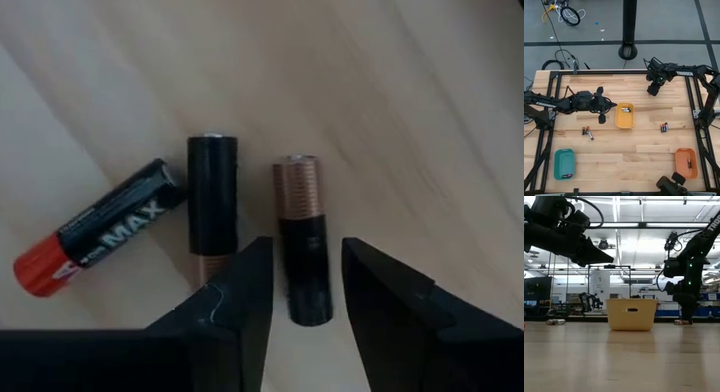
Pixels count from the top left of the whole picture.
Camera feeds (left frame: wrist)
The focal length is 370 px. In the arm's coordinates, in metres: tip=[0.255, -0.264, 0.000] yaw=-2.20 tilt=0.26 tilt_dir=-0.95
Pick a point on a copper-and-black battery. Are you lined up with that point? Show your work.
Copper-and-black battery: at (300, 238)
Where the gripper would land: (304, 252)
Error right in the picture: about -0.002 m
Error up in the picture: about 0.005 m
Picture right, in the arm's axes = (cos(yaw), sin(yaw)) = (cos(-2.20), sin(-2.20)) = (-0.589, -0.808)
Picture up, in the arm's axes = (-sin(yaw), cos(yaw)) = (0.808, -0.589)
Move = error right * picture right + error up * picture up = -0.002 * (-0.589, -0.808) + 0.005 * (0.808, -0.589) = (0.005, -0.001) m
New position = tip + move = (0.255, -0.264) + (0.005, -0.001) = (0.260, -0.265) m
Distance to move = sqrt(0.005^2 + (-0.001)^2) = 0.005 m
Lined up (within 0.02 m)? 0.005 < 0.02, so yes
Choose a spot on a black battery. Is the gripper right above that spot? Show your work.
Black battery: at (211, 199)
Where the gripper would land: (304, 252)
Error right in the picture: about -0.027 m
Error up in the picture: about 0.017 m
Picture right, in the arm's axes = (cos(yaw), sin(yaw)) = (cos(-2.20), sin(-2.20)) = (-0.589, -0.808)
Picture up, in the arm's axes = (-sin(yaw), cos(yaw)) = (0.808, -0.589)
Move = error right * picture right + error up * picture up = -0.027 * (-0.589, -0.808) + 0.017 * (0.808, -0.589) = (0.030, 0.012) m
New position = tip + move = (0.255, -0.264) + (0.030, 0.012) = (0.285, -0.252) m
Distance to move = sqrt(0.030^2 + 0.012^2) = 0.032 m
Lined up (within 0.02 m)? 0.032 >= 0.02, so no
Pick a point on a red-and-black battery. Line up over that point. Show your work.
Red-and-black battery: at (101, 243)
Where the gripper would land: (304, 252)
Error right in the picture: about -0.058 m
Error up in the picture: about 0.005 m
Picture right, in the arm's axes = (cos(yaw), sin(yaw)) = (cos(-2.20), sin(-2.20)) = (-0.589, -0.808)
Picture up, in the arm's axes = (-sin(yaw), cos(yaw)) = (0.808, -0.589)
Move = error right * picture right + error up * picture up = -0.058 * (-0.589, -0.808) + 0.005 * (0.808, -0.589) = (0.038, 0.044) m
New position = tip + move = (0.255, -0.264) + (0.038, 0.044) = (0.293, -0.220) m
Distance to move = sqrt(0.038^2 + 0.044^2) = 0.058 m
Lined up already (within 0.02 m)? 0.058 >= 0.02, so no
